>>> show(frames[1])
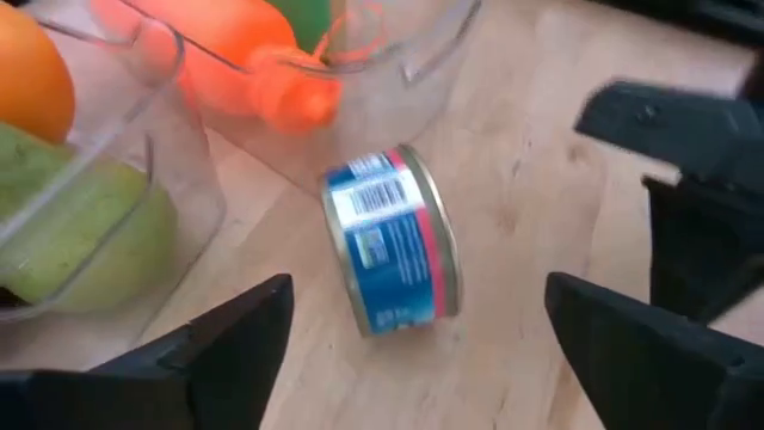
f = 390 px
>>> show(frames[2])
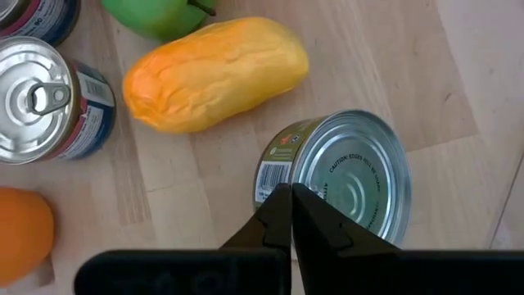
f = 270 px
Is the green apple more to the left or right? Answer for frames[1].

left

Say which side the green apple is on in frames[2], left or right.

left

